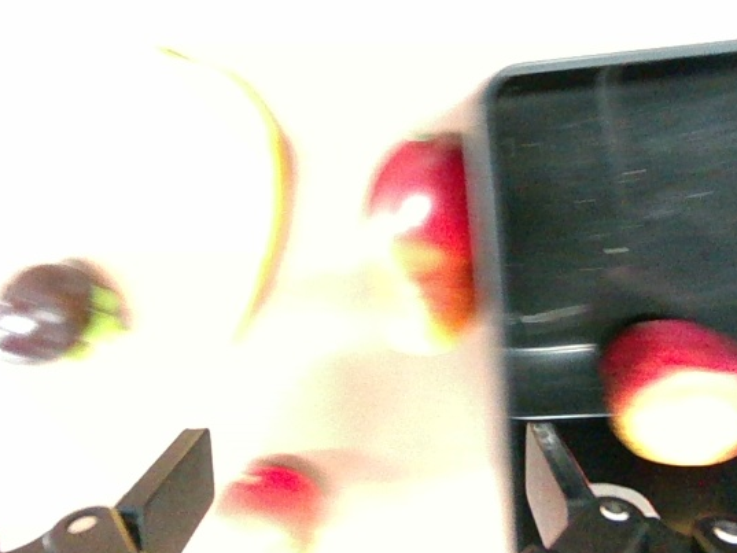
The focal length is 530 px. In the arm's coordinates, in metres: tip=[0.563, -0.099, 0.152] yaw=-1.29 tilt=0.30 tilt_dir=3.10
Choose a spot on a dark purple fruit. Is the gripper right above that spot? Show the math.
Dark purple fruit: at (43, 306)
Spot straight below the gripper: (405, 286)
Offset right in the picture ≈ -0.210 m
Offset up in the picture ≈ -0.026 m
Picture right, in the arm's axes = (cos(yaw), sin(yaw)) = (cos(-1.29), sin(-1.29)) = (0.277, -0.961)
Picture up, in the arm's axes = (-sin(yaw), cos(yaw)) = (0.961, 0.277)
Move = offset right × picture right + offset up × picture up = -0.210 × (0.277, -0.961) + (-0.026) × (0.961, 0.277) = (-0.083, 0.195) m
Goal = tip + move = (0.563, -0.099) + (-0.083, 0.195) = (0.480, 0.096) m
Distance to move = √((-0.083)² + 0.195²) = 0.212 m
Lined up (within 0.02 m)? 0.212 ≥ 0.02, so no
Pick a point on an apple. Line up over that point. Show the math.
Apple: at (686, 394)
Spot straight below the gripper: (405, 286)
Offset right in the picture ≈ 0.138 m
Offset up in the picture ≈ -0.049 m
Picture right, in the arm's axes = (cos(yaw), sin(yaw)) = (cos(-1.29), sin(-1.29)) = (0.277, -0.961)
Picture up, in the arm's axes = (-sin(yaw), cos(yaw)) = (0.961, 0.277)
Move = offset right × picture right + offset up × picture up = 0.138 × (0.277, -0.961) + (-0.049) × (0.961, 0.277) = (-0.009, -0.146) m
Goal = tip + move = (0.563, -0.099) + (-0.009, -0.146) = (0.554, -0.245) m
Distance to move = √((-0.009)² + (-0.146)²) = 0.146 m
Already lined up (within 0.02 m)? 0.146 ≥ 0.02, so no
